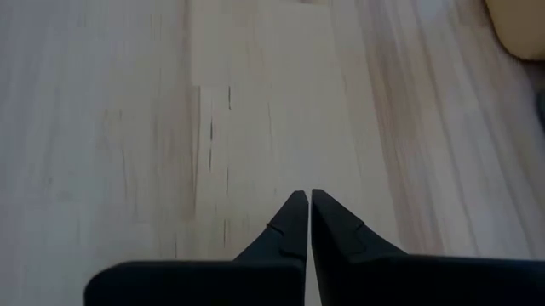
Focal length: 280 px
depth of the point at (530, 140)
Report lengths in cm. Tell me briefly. Around 20 cm.
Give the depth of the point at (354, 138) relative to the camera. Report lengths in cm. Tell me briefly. Approximately 17 cm.
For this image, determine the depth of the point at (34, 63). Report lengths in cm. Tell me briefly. Estimated at 14 cm.
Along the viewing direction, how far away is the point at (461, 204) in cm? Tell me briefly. Roughly 17 cm from the viewpoint.
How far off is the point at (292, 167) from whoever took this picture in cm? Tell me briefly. About 15 cm.
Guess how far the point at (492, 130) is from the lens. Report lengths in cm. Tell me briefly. Estimated at 19 cm.
